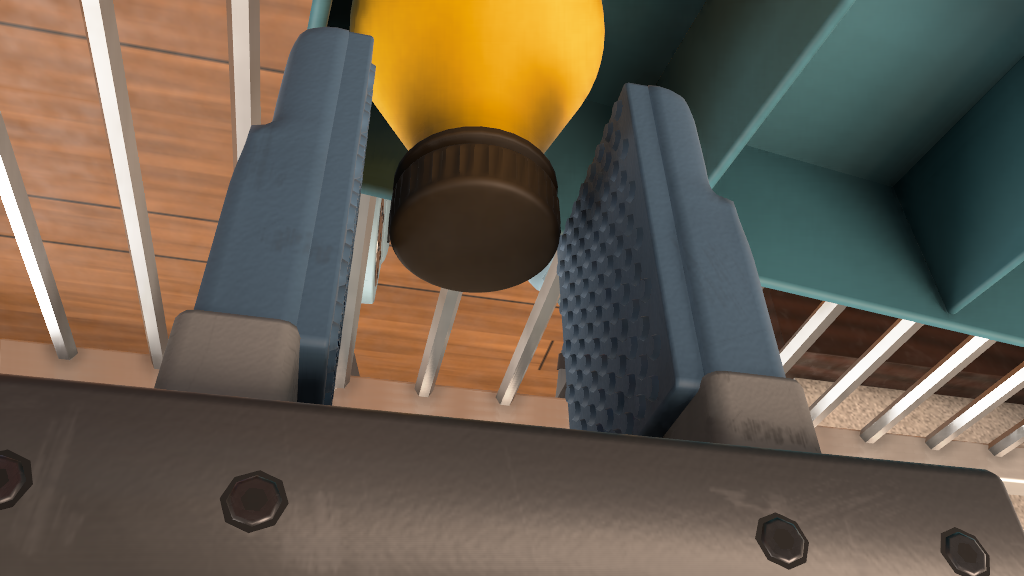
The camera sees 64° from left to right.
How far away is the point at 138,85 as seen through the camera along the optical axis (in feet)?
4.085

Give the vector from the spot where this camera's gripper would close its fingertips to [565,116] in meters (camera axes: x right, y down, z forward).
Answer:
(0.015, -0.009, 0.014)

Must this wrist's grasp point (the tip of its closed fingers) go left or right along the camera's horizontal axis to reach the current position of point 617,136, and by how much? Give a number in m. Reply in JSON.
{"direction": "right", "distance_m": 0.021}

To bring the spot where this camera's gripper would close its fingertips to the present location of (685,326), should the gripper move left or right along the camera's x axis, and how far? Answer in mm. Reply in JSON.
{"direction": "right", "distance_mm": 25}

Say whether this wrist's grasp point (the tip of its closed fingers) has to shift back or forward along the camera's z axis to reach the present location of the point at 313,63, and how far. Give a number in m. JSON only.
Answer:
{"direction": "back", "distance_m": 0.026}

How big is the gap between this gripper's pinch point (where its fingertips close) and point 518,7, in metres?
0.025

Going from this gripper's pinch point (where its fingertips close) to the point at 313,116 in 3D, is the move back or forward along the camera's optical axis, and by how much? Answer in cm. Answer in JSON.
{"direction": "back", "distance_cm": 3.2}

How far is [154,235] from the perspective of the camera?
150.8 cm

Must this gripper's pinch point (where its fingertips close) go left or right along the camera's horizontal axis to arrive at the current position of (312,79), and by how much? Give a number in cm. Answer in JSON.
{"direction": "left", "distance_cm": 2.0}

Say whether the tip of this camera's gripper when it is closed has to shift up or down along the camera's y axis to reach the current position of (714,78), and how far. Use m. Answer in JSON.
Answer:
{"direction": "up", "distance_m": 0.025}

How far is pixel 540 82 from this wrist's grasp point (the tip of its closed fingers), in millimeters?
16

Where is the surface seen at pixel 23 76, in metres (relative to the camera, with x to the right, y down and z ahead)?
(-0.736, -0.319, 1.229)

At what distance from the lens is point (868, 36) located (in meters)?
0.203

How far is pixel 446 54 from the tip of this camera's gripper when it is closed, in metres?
0.017

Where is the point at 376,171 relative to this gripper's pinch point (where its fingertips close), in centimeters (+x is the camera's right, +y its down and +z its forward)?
(-2.3, -0.4, 4.4)

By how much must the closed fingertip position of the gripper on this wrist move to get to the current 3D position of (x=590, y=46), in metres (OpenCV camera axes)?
(0.019, -0.022, 0.015)

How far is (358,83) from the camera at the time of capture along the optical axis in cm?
10.4

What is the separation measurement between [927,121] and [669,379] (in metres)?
0.177

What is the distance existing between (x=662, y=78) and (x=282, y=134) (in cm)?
13.6

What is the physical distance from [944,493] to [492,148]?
0.072m
